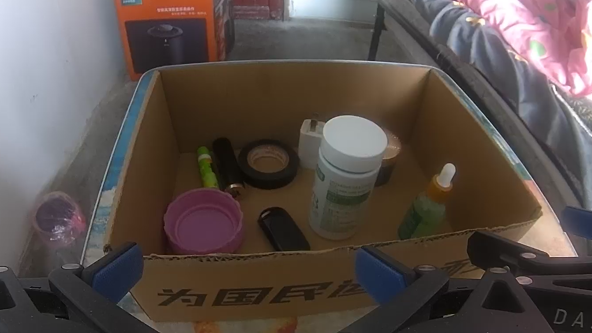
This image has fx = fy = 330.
| farther target (the black cylinder, the white-capped bottle at (347, 183)) | the black cylinder |
| farther target (the pink lid, the black tape roll) | the black tape roll |
| farther target (the white charger, the green dropper bottle at (426, 207)) | the white charger |
| est. distance the white charger at (309, 143) to the white-capped bottle at (347, 183) | 10 cm |
